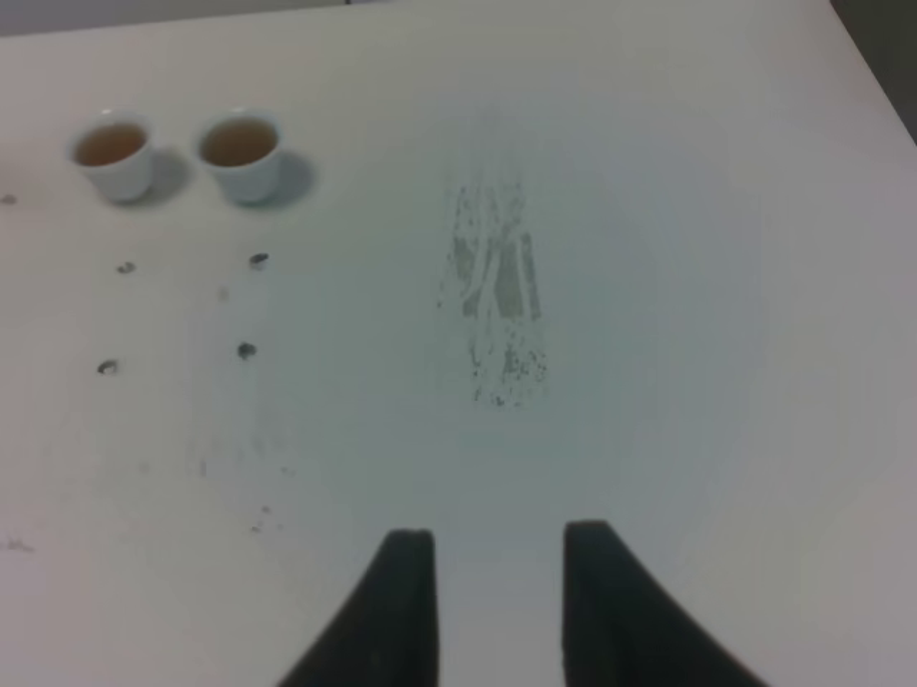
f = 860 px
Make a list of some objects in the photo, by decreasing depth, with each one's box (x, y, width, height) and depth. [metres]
1. white cup: [67, 110, 86, 93], 0.527 m
2. white cup: [193, 107, 89, 98], 0.525 m

